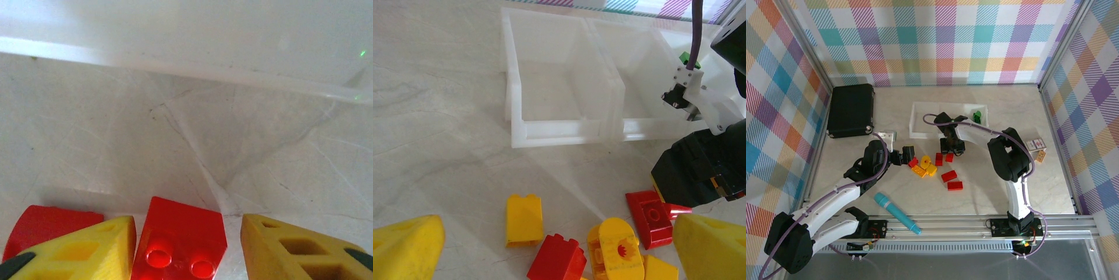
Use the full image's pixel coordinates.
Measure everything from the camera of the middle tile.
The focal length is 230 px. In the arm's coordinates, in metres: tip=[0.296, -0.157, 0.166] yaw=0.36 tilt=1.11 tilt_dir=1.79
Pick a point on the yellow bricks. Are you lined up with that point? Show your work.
Yellow bricks: at (524, 219)
Spot straight below the gripper: (513, 272)
Error right in the picture ≈ 0.003 m
Error up in the picture ≈ 0.039 m
Picture right, in the arm's axes = (cos(yaw), sin(yaw)) = (cos(0.36), sin(0.36)) = (0.936, 0.352)
Picture up, in the arm's axes = (-sin(yaw), cos(yaw)) = (-0.352, 0.936)
Move = error right × picture right + error up × picture up = 0.003 × (0.936, 0.352) + 0.039 × (-0.352, 0.936) = (-0.011, 0.038) m
Goal = tip + move = (0.296, -0.157) + (-0.011, 0.038) = (0.285, -0.119) m
Length of the move = √((-0.011)² + 0.038²) = 0.040 m
Lined up (within 0.02 m)? 0.040 ≥ 0.02, so no
